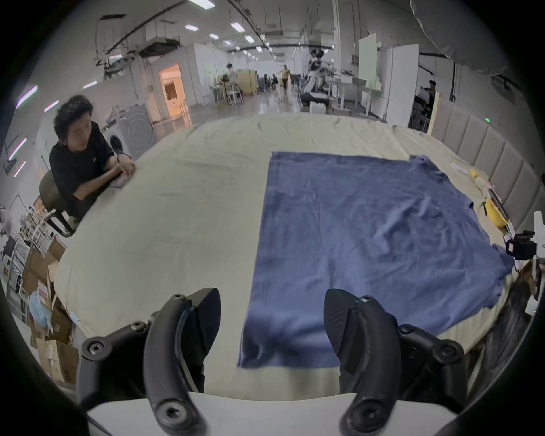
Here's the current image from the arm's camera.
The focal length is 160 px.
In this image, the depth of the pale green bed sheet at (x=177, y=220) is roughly eleven inches.
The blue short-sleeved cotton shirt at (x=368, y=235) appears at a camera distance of nine inches.
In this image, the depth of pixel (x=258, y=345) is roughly six inches.
